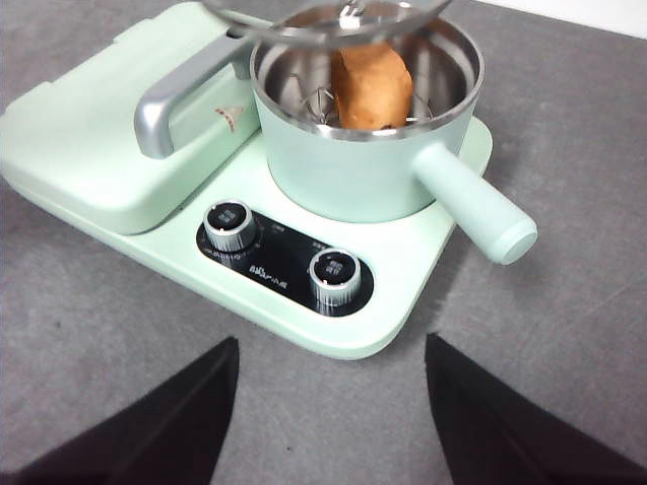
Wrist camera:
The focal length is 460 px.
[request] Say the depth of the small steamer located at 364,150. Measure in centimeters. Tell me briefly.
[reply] Estimated at 27.8 cm.
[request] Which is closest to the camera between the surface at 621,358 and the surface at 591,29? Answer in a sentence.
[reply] The surface at 621,358 is nearer the lens.
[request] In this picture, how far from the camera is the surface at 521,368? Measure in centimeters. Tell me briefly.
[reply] Maybe 32.1 cm.
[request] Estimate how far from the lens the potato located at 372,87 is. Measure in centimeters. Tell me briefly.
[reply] Roughly 30.3 cm from the viewpoint.
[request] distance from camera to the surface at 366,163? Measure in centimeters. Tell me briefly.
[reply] Looks like 28.6 cm.
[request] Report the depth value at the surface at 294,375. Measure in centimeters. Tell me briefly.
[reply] 32.2 cm.
